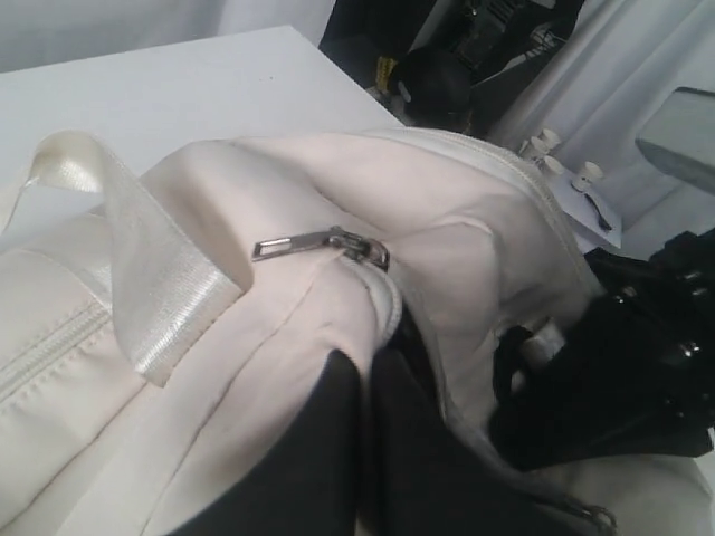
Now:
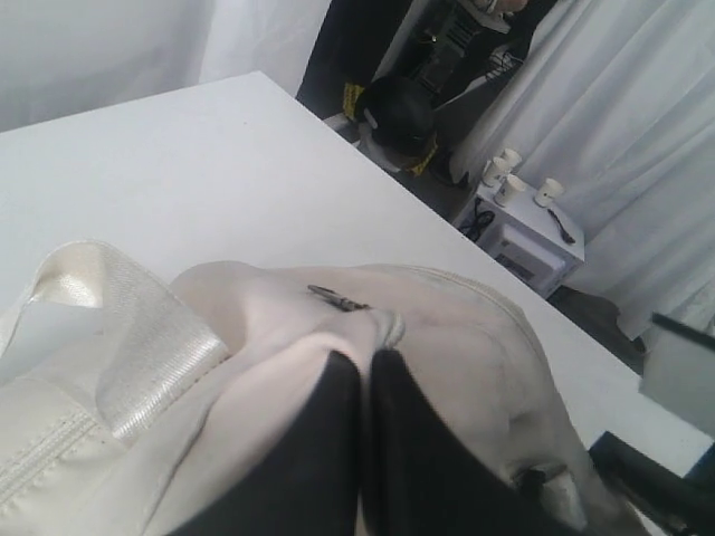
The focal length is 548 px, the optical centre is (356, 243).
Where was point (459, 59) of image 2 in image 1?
[499, 35]
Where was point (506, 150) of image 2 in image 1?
[544, 131]
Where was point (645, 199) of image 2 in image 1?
[690, 188]
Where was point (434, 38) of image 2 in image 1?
[474, 11]
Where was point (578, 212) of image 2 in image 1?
[616, 199]
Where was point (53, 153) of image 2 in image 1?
[56, 96]
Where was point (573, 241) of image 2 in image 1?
[610, 228]
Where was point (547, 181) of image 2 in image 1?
[587, 165]
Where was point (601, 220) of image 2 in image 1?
[641, 209]
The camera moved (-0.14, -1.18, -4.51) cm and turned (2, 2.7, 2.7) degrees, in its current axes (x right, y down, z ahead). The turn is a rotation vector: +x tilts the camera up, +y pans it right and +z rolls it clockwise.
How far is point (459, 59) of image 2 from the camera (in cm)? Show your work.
In image 1: (499, 35)
Lens distortion: small
Corrected for the turn = (499, 35) rotated by (-2, -2.7, -2.7) degrees = (461, 53)
Shift in y = 53 - 59 = -6 px, too small to triangulate
Estimated depth: about 235.8 cm
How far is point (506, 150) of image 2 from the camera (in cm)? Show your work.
In image 1: (544, 131)
Lens distortion: small
Corrected for the turn = (544, 131) rotated by (-2, -2.7, -2.7) degrees = (510, 144)
Shift in y = 144 - 150 = -6 px, too small to triangulate
Estimated depth: about 196.4 cm
